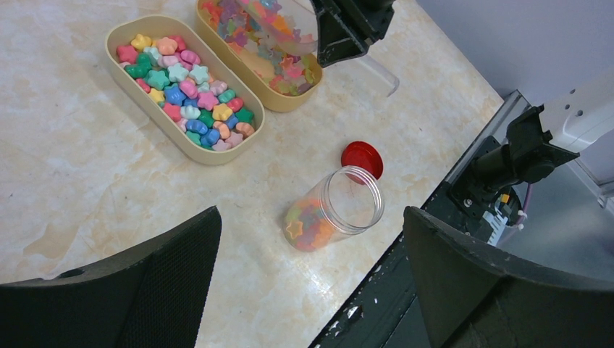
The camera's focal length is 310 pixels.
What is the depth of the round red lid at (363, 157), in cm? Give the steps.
Actual size ≈ 6.3 cm
Edge pixels: (343, 150), (383, 165)
Apparent size = sqrt((383 - 343)^2 + (165 - 150)^2) = 43 px
Depth = focal length * actual size / apparent size = 310 * 6.3 / 43 = 45.4 cm
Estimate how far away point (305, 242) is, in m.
0.348
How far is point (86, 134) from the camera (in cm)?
32.7
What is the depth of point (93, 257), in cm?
29.0
